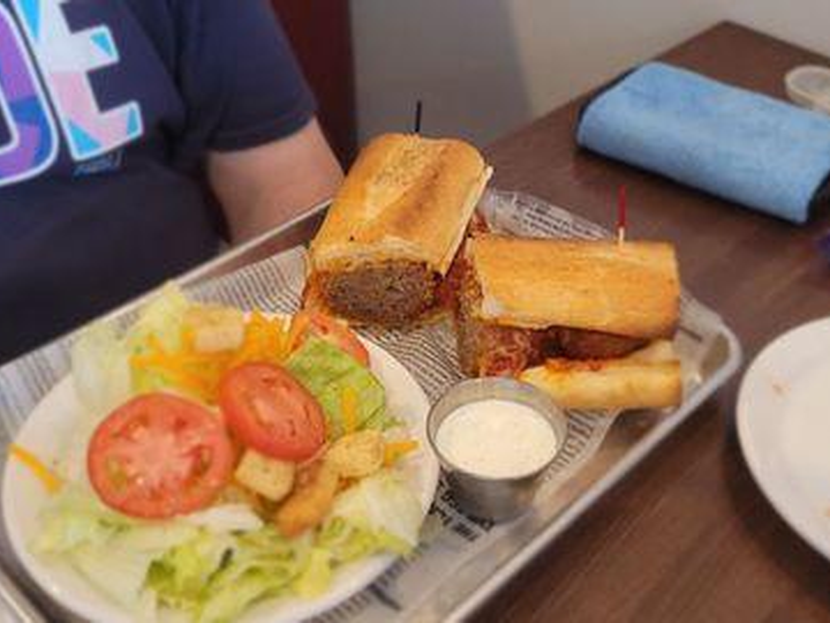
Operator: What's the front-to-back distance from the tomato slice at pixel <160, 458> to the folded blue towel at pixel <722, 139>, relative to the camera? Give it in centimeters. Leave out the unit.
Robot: 28.8
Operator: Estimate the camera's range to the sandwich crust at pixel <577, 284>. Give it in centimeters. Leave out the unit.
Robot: 71.4
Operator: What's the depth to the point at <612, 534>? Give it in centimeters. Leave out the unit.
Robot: 64.0
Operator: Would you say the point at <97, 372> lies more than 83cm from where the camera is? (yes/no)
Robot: No.
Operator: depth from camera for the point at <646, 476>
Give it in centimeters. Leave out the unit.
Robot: 67.1
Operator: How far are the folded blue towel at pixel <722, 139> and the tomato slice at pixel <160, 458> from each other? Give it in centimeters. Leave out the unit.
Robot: 47.6
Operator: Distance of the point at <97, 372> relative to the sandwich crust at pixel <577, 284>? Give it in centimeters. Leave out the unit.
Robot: 27.3
